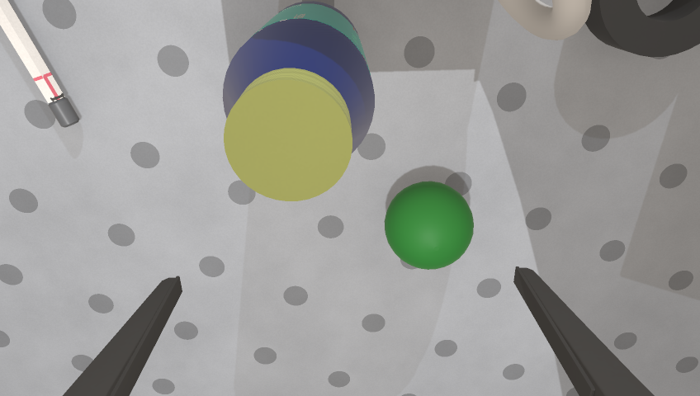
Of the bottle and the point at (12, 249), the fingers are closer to the bottle.
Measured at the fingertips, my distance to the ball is 4.4 in.
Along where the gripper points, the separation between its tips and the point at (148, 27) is 5.3 in.
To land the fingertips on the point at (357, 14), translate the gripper 0.2 in to the right, 1.9 in up and 5.3 in forward.
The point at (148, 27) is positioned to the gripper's left.
